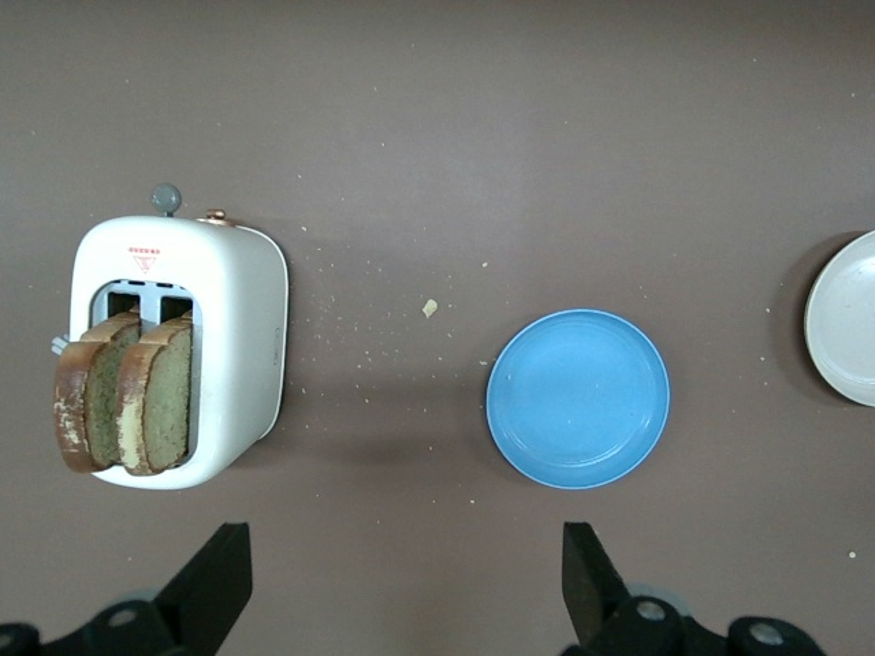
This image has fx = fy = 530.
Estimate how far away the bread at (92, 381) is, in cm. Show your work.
Actual size: about 10.8 cm
Edges: (77, 471), (103, 321)
Size in pixels = sqrt((103 - 77)^2 + (471 - 321)^2) = 152 px
Distance = focal length * actual size / size in pixels = 530 * 10.8 / 152 = 37.7 cm
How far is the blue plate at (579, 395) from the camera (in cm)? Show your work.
Actual size: about 19.8 cm
Edges: (512, 464), (643, 334)
Size in pixels = sqrt((643 - 512)^2 + (464 - 334)^2) = 185 px
Distance = focal length * actual size / size in pixels = 530 * 19.8 / 185 = 56.7 cm
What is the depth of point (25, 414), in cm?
58.1
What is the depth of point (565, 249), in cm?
56.9
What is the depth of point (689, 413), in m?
0.593
